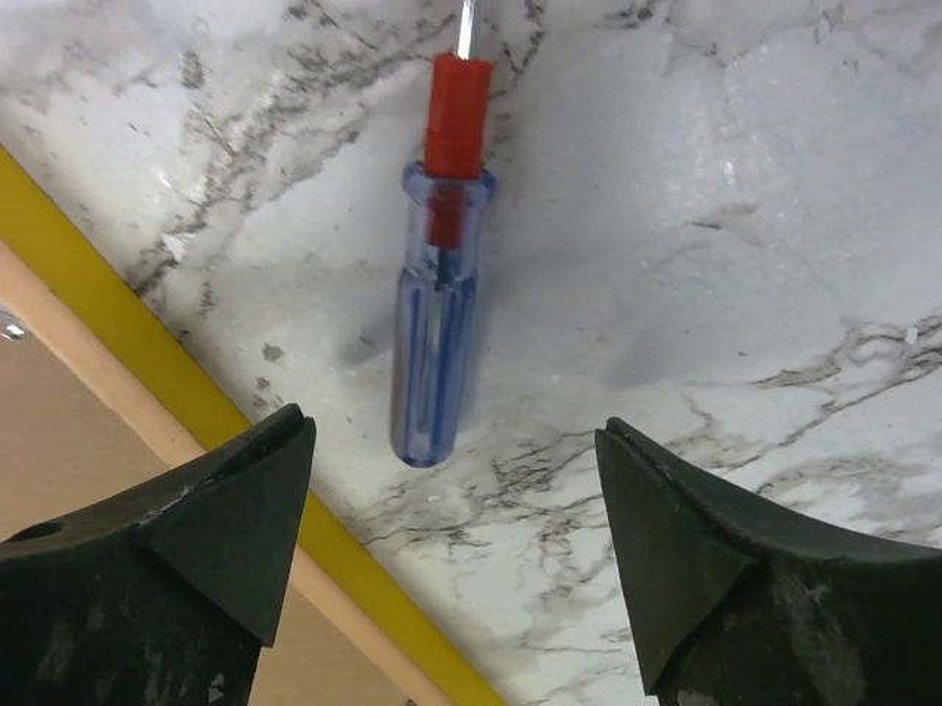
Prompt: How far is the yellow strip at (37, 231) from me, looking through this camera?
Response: 5.5 inches.

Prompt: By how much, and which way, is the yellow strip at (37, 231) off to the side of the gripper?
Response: Left: 4.0 inches.

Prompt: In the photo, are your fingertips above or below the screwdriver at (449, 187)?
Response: Below.

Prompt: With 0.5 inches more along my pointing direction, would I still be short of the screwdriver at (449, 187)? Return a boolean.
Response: True

